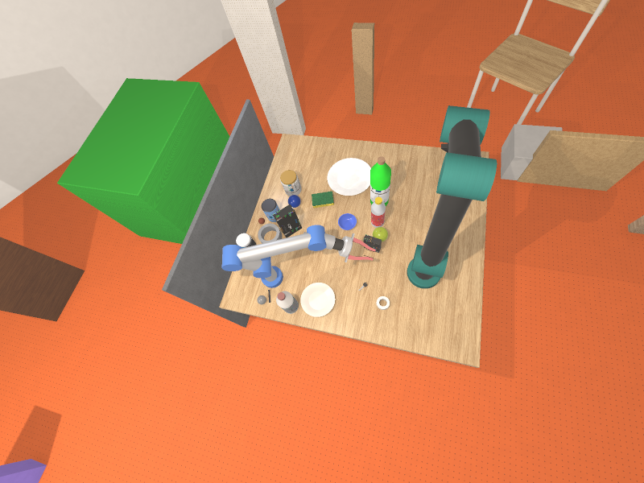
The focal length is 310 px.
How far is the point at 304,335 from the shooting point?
6.479 feet

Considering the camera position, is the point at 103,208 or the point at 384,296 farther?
the point at 103,208

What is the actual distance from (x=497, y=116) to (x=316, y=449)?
104.59 inches

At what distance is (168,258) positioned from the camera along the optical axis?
2348 mm

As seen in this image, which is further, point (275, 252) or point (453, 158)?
point (275, 252)

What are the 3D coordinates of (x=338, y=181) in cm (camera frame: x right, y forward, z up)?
(8.4, 160.1, 30.6)

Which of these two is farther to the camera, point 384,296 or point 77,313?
point 77,313

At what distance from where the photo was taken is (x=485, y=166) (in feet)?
2.43

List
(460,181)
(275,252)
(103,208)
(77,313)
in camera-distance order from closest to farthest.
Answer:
(460,181) < (275,252) < (103,208) < (77,313)

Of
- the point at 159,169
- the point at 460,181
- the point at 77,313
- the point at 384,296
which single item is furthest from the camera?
the point at 77,313

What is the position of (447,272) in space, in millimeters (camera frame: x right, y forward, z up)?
(534, 1336, -132)

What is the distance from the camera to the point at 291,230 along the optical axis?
1485mm

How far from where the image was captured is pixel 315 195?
5.119 ft

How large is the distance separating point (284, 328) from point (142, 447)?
1.05 m

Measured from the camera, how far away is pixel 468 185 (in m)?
0.75

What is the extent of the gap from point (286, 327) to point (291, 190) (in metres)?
0.93

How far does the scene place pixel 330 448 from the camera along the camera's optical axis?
1706 millimetres

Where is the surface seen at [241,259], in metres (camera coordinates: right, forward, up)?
(-0.299, 1.171, -0.068)

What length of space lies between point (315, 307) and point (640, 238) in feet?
6.89

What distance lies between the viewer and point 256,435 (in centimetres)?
178.3

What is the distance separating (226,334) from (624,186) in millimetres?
2809

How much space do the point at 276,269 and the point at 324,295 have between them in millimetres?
248

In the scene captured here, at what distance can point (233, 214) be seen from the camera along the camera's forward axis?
166.1 centimetres
